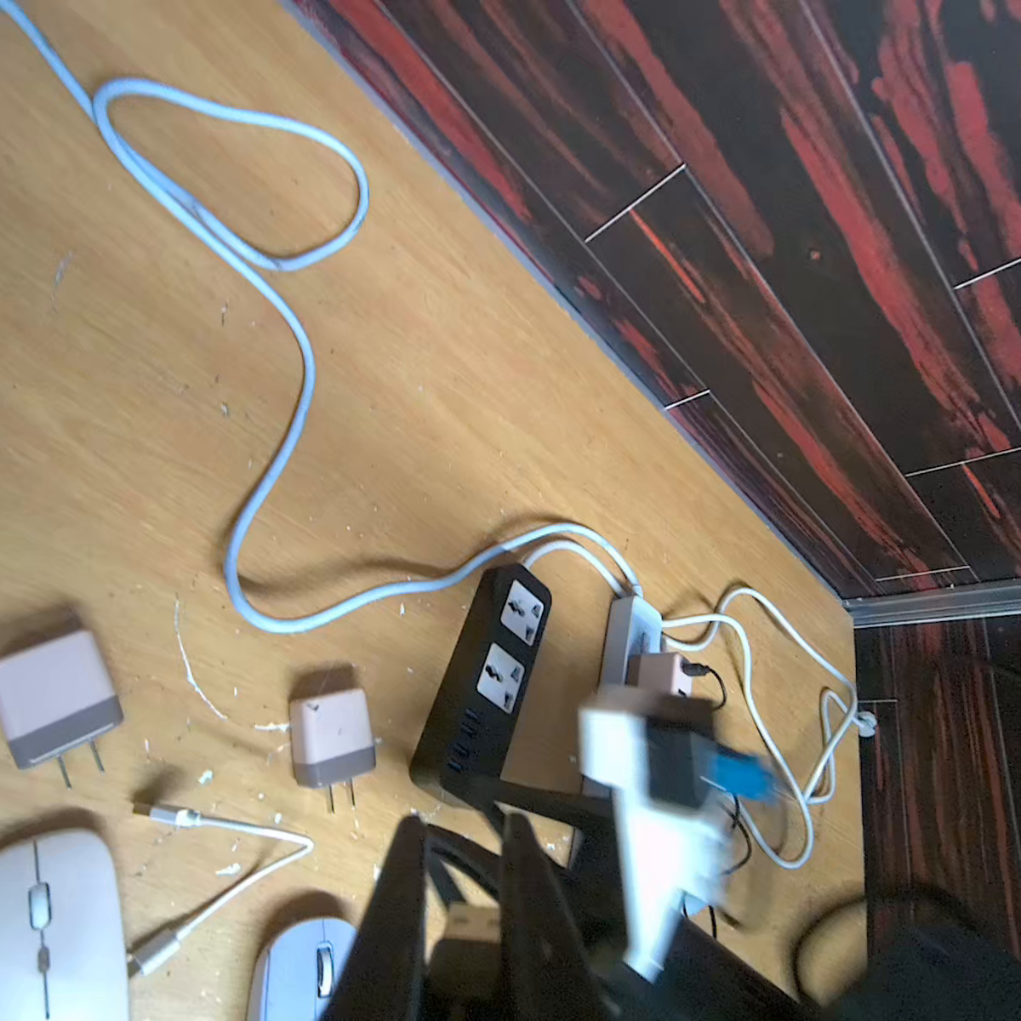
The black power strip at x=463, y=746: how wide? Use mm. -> 56 millimetres
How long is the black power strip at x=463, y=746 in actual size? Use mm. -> 157 millimetres
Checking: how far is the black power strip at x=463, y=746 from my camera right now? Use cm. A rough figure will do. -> 37 centimetres
